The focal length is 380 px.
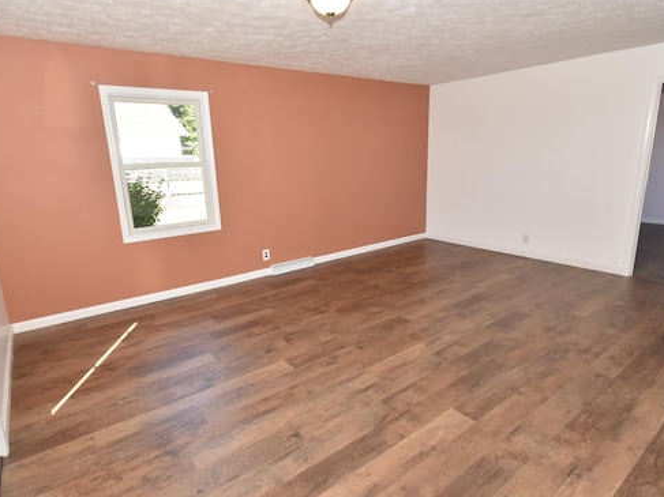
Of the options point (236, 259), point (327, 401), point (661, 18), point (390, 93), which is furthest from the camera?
point (390, 93)

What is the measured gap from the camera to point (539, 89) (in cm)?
465

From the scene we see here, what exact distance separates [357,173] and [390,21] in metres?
2.51

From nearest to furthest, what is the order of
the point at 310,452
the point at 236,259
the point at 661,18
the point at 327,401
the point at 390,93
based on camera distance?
the point at 310,452
the point at 327,401
the point at 661,18
the point at 236,259
the point at 390,93

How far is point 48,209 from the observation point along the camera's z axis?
324 centimetres

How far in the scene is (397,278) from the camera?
442 centimetres

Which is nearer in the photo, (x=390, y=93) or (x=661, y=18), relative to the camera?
(x=661, y=18)

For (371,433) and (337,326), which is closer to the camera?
(371,433)

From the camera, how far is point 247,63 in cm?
399

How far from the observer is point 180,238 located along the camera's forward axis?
3945mm

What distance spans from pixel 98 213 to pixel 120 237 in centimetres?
29

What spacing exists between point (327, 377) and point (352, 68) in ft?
11.7

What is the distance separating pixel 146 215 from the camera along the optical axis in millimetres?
3809

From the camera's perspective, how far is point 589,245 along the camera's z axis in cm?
456

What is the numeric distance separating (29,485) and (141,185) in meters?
2.66

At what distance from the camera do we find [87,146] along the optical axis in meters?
3.33

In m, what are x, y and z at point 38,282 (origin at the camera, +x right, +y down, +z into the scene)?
(-2.56, 0.30, 3.30)

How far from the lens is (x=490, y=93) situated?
5.13 m

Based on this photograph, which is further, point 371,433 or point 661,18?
point 661,18

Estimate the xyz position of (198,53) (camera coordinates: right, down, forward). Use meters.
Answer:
(-1.27, -1.85, 3.57)

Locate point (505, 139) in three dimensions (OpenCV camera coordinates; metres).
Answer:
(2.33, -1.47, 5.10)

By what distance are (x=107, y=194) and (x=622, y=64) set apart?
534cm

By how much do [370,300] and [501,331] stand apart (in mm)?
1229
